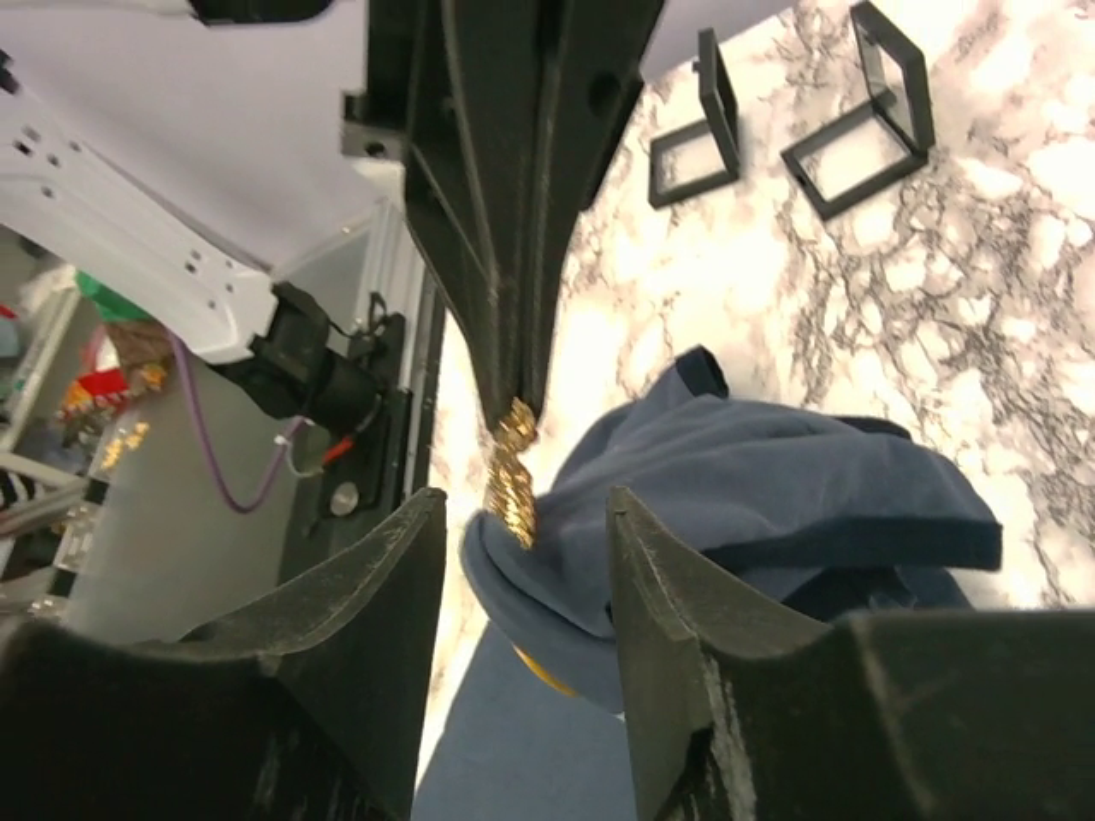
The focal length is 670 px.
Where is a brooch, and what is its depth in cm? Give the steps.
Position in the image: (512, 469)
Opposite edges: (510, 532), (512, 400)
Size in pixels = √((512 − 510)² + (532 − 400)²) = 132 px
Physical size ≈ 3.2 cm
Depth = focal length × physical size ÷ size in pixels = 670 × 3.2 ÷ 132 = 16.2 cm
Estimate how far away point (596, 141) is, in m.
0.152
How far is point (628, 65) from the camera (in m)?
0.148
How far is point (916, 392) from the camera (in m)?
0.356
